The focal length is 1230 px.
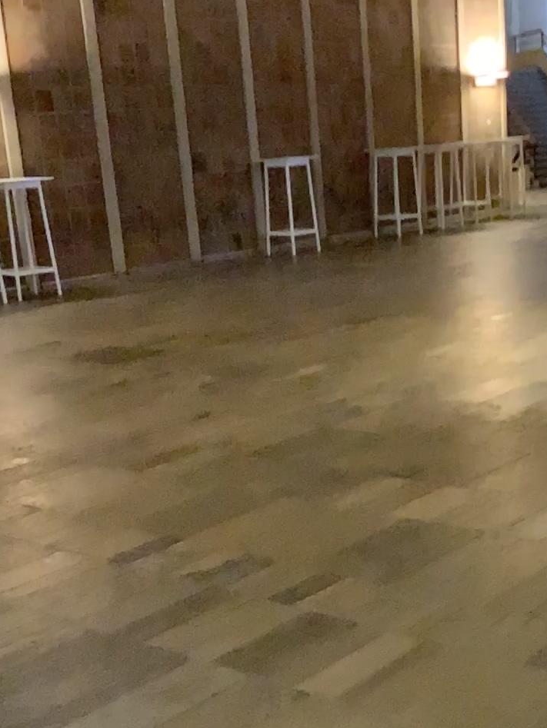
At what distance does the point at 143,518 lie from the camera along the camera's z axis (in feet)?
16.1

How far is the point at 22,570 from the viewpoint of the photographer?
4431mm

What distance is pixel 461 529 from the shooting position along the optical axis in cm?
452

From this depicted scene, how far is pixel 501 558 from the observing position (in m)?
4.19

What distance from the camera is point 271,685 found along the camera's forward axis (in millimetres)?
3357

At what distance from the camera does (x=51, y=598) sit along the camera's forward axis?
4.13 m
